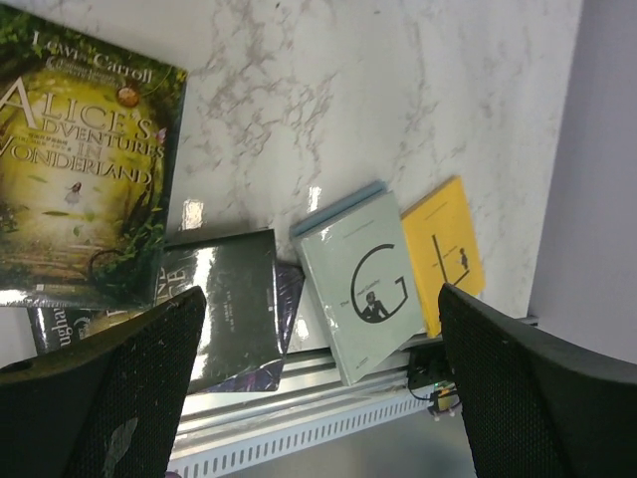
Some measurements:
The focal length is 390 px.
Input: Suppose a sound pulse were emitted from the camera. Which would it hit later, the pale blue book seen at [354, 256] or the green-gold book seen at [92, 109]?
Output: the pale blue book
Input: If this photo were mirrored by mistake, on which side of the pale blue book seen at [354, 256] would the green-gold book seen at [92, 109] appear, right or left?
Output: right
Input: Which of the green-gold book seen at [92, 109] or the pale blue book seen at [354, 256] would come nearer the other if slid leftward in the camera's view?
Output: the pale blue book
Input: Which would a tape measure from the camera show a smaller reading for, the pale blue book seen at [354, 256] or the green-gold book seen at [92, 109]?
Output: the green-gold book
